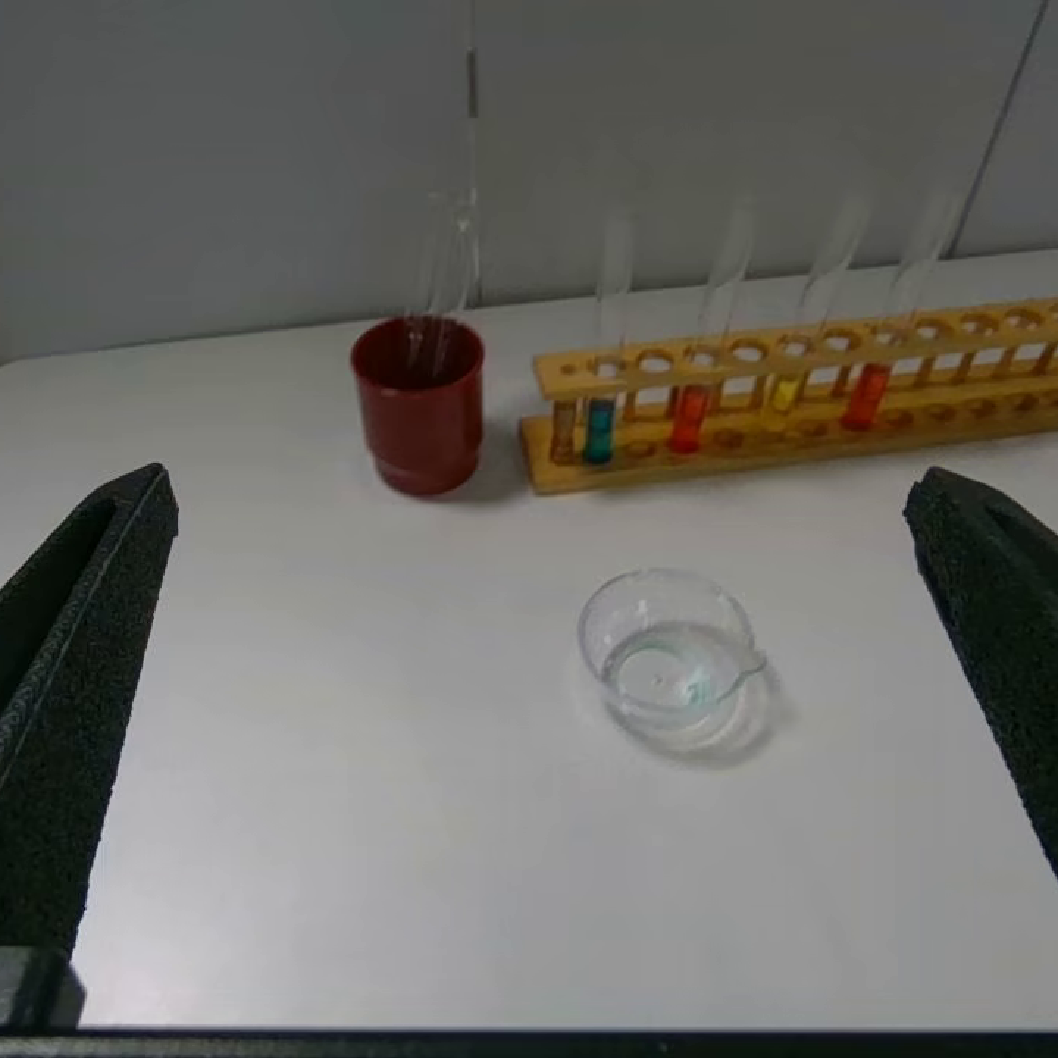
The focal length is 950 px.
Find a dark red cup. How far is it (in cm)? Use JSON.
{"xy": [419, 401], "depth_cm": 55.0}
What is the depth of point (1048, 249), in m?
0.80
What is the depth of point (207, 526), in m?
0.60
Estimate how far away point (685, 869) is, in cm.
43.2
